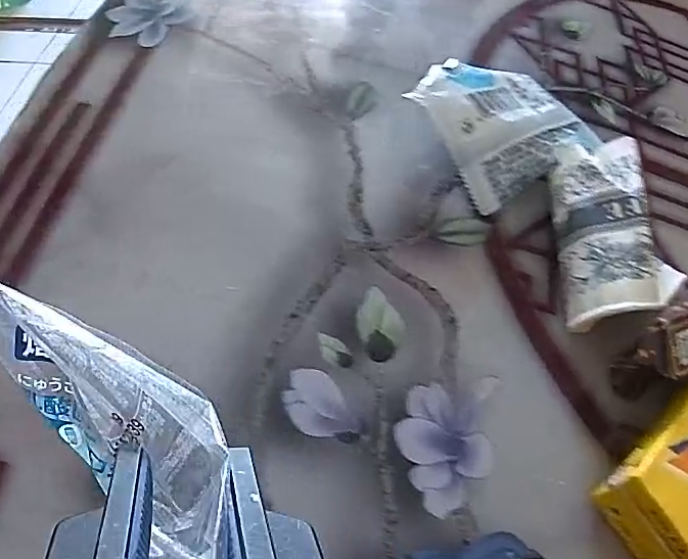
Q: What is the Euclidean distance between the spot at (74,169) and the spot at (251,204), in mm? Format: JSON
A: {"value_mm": 94}
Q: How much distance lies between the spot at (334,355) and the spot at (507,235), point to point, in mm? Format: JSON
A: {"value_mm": 107}
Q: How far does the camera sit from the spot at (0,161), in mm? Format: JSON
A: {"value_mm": 292}
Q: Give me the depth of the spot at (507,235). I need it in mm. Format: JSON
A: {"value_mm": 299}
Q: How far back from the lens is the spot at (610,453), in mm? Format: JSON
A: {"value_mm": 249}
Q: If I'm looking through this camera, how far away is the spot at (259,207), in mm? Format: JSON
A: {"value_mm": 291}
